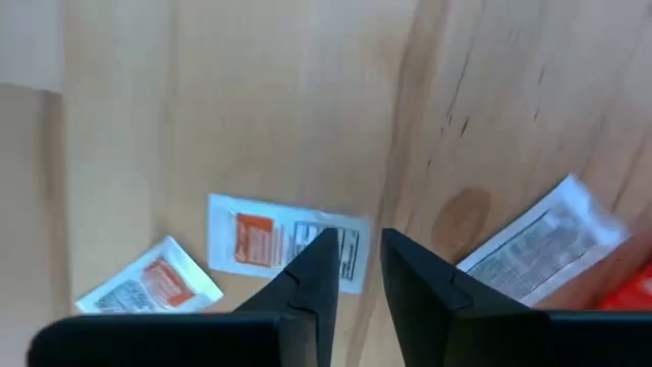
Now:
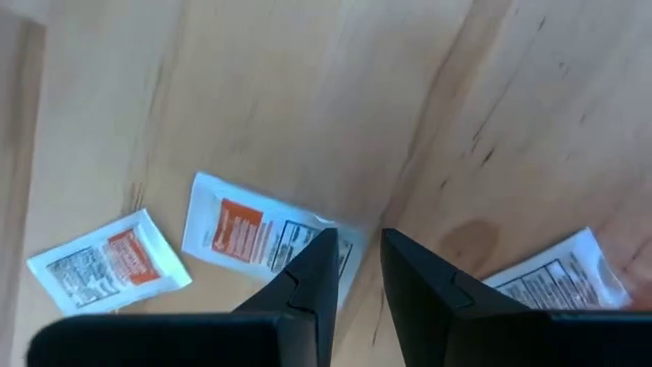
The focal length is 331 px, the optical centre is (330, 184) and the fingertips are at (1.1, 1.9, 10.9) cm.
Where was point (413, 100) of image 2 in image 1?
[385, 95]
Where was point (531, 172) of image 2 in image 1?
[506, 135]
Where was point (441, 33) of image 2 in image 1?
[397, 31]
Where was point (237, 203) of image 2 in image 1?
[250, 215]
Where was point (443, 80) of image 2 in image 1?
[408, 73]
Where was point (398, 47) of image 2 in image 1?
[362, 52]
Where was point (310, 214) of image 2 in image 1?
[315, 212]
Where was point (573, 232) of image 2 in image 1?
[558, 182]
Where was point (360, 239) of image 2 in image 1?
[365, 226]
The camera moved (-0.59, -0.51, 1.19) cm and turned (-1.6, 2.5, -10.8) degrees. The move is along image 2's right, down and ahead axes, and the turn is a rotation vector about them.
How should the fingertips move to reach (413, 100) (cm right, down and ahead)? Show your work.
In image 1: (385, 95)
Lens distortion: small
Without the rotation = (385, 95) rotated by (1.6, -2.5, 10.8) degrees = (387, 96)
Shift in x = 387 - 413 = -26 px
Pixels from centre = 387 - 330 = 57 px
Depth = (focal length * move right - pixels from centre * move ahead) / shift = (331 * (-0.59) - 57 * 1.19) / (-26) = (-195.29 - 67.83) / (-26) = -263.12 / (-26) = 10.1 cm
Right of the camera = (x - centre x) * depth / focal length = (413 - 330) * 10.1 / 331 = 2.5 cm
Down from the camera = (y - centre y) * depth / focal length = (100 - 184) * 10.1 / 331 = -2.6 cm
Offset = (right, down, depth) - fingertips = (2.5, -2.6, 10.1) - (1.1, 1.9, 10.9) = (1.4, -4.5, -0.8) cm
Would the fingertips close on that exact spot? no
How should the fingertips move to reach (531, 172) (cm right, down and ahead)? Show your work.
In image 1: (506, 135)
Lens distortion: small
Without the rotation = (506, 135) rotated by (1.6, -2.5, 10.8) degrees = (495, 159)
Shift in x = 495 - 531 = -36 px
Pixels from centre = 495 - 330 = 165 px
Depth = (focal length * move right - pixels from centre * move ahead) / shift = (331 * (-0.59) - 165 * 1.19) / (-36) = (-195.29 - 196.35) / (-36) = -391.64 / (-36) = 10.9 cm
Right of the camera = (x - centre x) * depth / focal length = (531 - 330) * 10.9 / 331 = 6.6 cm
Down from the camera = (y - centre y) * depth / focal length = (172 - 184) * 10.9 / 331 = -0.4 cm
Offset = (right, down, depth) - fingertips = (6.6, -0.4, 10.9) - (1.1, 1.9, 10.9) = (5.5, -2.3, 0.0) cm
Would the fingertips close on that exact spot? no
